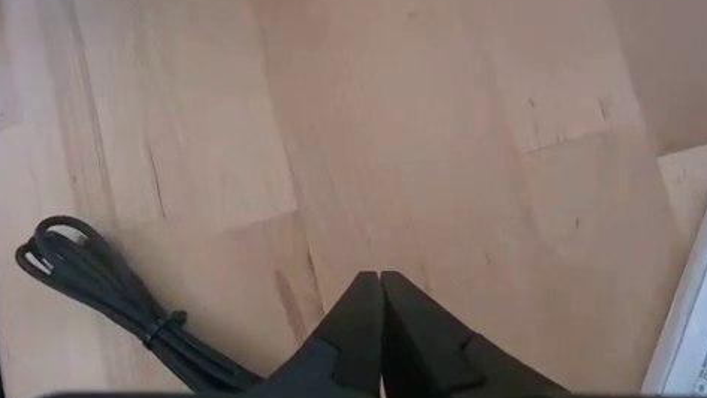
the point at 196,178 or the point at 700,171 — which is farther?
the point at 196,178

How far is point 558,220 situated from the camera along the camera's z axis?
193 millimetres

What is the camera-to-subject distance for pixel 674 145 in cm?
18.8

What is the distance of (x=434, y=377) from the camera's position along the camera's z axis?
0.064 metres

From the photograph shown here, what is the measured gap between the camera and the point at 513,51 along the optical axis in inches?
7.98

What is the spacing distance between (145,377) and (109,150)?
114 mm

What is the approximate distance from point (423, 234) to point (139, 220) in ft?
0.447

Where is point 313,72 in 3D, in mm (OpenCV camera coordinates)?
(-18, -56, 220)

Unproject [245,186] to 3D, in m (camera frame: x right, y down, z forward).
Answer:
(-0.050, -0.006, 0.222)

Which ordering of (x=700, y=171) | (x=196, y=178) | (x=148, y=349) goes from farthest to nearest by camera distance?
(x=196, y=178) > (x=148, y=349) > (x=700, y=171)

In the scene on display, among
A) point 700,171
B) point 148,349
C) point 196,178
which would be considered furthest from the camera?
point 196,178

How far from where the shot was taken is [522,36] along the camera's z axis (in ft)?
0.665

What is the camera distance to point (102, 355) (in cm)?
23.1

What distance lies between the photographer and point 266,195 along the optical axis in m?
0.219

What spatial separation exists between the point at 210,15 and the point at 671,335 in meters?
0.234

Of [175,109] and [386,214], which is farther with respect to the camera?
[175,109]

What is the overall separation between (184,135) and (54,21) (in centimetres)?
10.3

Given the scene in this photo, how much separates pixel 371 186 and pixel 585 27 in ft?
0.341

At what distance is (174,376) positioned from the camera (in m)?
0.222

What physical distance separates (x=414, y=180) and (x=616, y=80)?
0.085 meters

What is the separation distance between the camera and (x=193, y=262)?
224mm

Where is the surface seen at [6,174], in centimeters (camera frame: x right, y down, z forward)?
(-18.7, -1.3, 25.3)

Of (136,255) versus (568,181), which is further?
(136,255)
